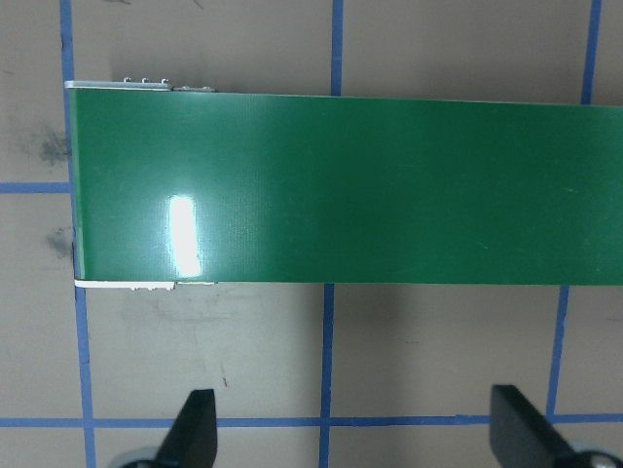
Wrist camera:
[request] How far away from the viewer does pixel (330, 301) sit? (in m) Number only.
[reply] 0.450
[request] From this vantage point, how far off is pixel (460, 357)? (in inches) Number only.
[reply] 18.3
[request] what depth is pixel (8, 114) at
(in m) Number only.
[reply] 0.409
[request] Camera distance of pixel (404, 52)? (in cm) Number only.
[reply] 41.8
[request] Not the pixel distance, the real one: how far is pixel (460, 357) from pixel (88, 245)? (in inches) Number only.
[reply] 14.5
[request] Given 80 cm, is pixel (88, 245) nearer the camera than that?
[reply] yes
